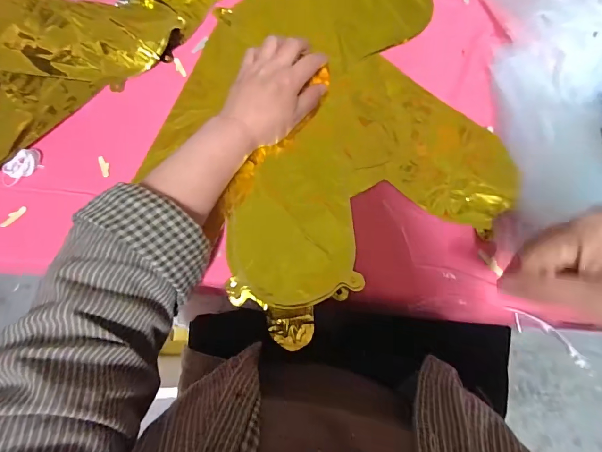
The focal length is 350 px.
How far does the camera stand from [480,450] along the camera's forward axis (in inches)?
9.38

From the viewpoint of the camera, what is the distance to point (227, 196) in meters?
0.350

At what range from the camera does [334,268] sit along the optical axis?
33.2 centimetres

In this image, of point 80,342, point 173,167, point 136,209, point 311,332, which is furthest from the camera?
point 311,332

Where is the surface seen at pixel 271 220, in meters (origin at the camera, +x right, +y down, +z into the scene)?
(-0.030, -0.006, 0.346)

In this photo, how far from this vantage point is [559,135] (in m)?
0.348

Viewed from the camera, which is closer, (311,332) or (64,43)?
(311,332)

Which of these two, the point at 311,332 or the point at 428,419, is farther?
the point at 311,332

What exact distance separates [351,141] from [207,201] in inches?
6.63

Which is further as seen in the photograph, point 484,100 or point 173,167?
point 484,100

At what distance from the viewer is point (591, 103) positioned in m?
0.352

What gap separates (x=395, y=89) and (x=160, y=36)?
0.279m

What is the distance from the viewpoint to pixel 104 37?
370mm

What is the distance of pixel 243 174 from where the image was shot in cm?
36.0

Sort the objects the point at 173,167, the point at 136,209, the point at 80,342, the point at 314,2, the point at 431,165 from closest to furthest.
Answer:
the point at 80,342 < the point at 136,209 < the point at 173,167 < the point at 431,165 < the point at 314,2

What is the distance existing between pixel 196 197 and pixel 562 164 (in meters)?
0.337

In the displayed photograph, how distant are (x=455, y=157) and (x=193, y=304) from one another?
0.417 meters

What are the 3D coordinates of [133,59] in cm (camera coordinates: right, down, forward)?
(-19.4, -19.3, 37.6)

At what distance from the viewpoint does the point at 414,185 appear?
35.8cm

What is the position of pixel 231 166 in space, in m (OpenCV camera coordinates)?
(-0.066, -0.057, 0.321)

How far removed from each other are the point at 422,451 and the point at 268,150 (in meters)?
0.283

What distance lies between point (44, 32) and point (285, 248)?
15.04 inches

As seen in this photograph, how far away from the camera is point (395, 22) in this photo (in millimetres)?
409
